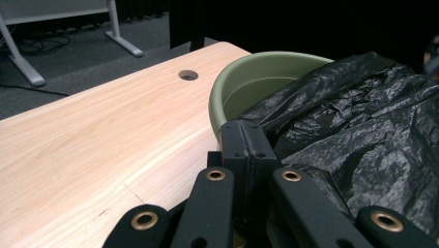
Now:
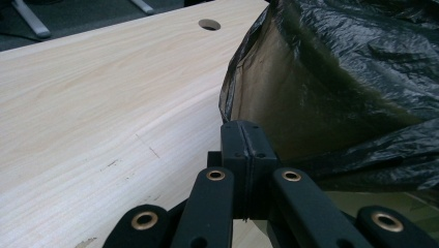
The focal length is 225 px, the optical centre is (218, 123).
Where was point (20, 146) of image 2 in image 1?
[21, 204]
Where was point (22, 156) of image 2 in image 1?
[23, 213]
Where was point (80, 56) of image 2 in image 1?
[74, 116]
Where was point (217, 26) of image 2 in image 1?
[196, 75]
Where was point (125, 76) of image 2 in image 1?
[114, 131]
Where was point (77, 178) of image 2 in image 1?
[72, 229]
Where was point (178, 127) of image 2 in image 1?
[161, 174]
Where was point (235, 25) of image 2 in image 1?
[211, 73]
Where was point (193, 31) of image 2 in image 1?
[173, 83]
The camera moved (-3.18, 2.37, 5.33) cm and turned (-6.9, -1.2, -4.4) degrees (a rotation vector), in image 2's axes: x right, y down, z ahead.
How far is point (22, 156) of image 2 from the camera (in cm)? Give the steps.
Match in image 1: (23, 213)
Lens distortion: small
With the camera's turn undone = (23, 213) rotated by (6.9, 1.2, 4.4) degrees = (33, 168)
Parallax in y = 168 − 156 = 12 px
Pixels from centre = 168 − 123 = 45 px
Depth = (focal length × move down − pixels from centre × move ahead) ÷ parallax = (225 × 2.37 − 45 × 5.33) ÷ 12 = (533.25 − 239.85) ÷ 12 = 293.4 ÷ 12 = 24.4 cm
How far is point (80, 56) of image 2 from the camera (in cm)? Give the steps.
Match in image 1: (74, 116)
Lens distortion: small
With the camera's turn undone = (74, 116) rotated by (6.9, 1.2, 4.4) degrees = (81, 78)
Parallax in y = 78 − 56 = 22 px
Pixels from centre = 78 − 123 = -45 px
Depth = (focal length × move down − pixels from centre × move ahead) ÷ parallax = (225 × 2.37 − (-45) × 5.33) ÷ 22 = (533.25 − (-239.85)) ÷ 22 = 773.1 ÷ 22 = 35.1 cm
